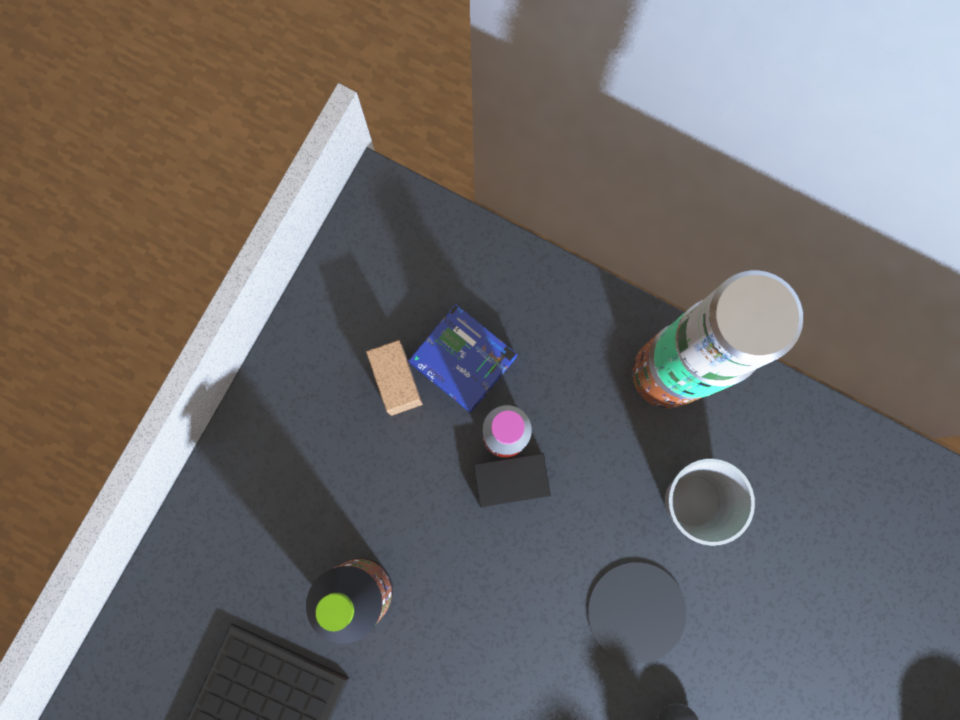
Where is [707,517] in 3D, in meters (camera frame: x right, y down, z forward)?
(0.232, 0.161, 1.004)

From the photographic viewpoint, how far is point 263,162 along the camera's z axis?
6.674 feet

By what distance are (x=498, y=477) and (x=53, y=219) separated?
1422 millimetres

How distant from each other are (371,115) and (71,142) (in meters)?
0.624

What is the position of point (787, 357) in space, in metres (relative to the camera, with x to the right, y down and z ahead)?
(0.607, -0.005, 1.943)

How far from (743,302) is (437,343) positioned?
0.390 meters

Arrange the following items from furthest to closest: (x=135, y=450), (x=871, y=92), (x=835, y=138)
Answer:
(x=835, y=138)
(x=871, y=92)
(x=135, y=450)

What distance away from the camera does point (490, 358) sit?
1004 mm

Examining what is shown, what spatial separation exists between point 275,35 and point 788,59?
1374 mm

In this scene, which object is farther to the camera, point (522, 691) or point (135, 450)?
point (522, 691)

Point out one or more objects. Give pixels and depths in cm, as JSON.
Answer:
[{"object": "can", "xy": [740, 326], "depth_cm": 68.8}, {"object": "bottle", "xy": [506, 431], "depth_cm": 89.7}]

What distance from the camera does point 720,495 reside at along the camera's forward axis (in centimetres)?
99.7

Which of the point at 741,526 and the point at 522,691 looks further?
the point at 522,691

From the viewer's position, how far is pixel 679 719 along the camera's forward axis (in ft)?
3.094

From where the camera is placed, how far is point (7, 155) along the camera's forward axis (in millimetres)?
2037

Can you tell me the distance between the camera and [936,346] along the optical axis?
1.490 metres

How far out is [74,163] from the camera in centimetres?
203.5

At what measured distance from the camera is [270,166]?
2033mm
